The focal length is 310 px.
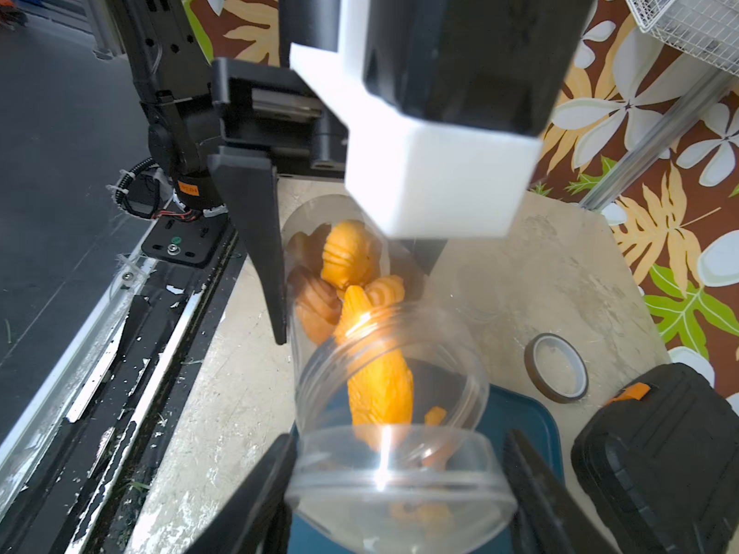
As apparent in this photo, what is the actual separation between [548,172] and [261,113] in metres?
0.757

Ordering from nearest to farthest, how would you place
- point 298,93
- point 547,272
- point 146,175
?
point 298,93 → point 146,175 → point 547,272

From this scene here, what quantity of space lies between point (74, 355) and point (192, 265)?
0.130 m

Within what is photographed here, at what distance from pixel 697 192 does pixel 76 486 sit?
0.916m

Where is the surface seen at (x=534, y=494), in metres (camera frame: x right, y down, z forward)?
(0.038, 0.047, 0.069)

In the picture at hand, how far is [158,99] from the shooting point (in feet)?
0.987

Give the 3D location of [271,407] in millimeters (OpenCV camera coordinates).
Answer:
(-99, 126, 332)

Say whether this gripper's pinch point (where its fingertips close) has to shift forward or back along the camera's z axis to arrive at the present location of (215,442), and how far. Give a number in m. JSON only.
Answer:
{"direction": "forward", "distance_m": 0.211}

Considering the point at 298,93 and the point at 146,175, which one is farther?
the point at 146,175

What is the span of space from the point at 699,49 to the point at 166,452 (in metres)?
0.725

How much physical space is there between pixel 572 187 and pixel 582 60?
0.905 feet

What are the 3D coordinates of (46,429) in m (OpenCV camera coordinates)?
(-0.270, 0.120, 0.285)

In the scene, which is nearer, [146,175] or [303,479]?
[303,479]

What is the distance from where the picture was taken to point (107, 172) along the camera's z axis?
17.26 inches

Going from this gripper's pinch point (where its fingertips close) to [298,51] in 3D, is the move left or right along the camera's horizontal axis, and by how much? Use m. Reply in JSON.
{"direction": "left", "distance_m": 0.032}

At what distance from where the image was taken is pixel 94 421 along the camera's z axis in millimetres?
297

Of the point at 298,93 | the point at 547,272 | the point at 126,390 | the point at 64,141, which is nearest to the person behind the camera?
the point at 298,93

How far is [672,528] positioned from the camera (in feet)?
0.921

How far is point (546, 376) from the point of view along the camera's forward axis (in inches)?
16.56

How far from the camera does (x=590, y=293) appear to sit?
534 millimetres

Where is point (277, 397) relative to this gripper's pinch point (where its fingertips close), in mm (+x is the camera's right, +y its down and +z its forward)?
(-103, 69, 243)

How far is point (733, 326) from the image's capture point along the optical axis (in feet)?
1.426

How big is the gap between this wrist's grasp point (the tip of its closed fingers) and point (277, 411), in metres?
0.268

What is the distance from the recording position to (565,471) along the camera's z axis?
35.5cm

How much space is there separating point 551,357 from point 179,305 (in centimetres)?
49.3

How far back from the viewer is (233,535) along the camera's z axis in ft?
0.213

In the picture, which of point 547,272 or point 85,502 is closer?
point 85,502
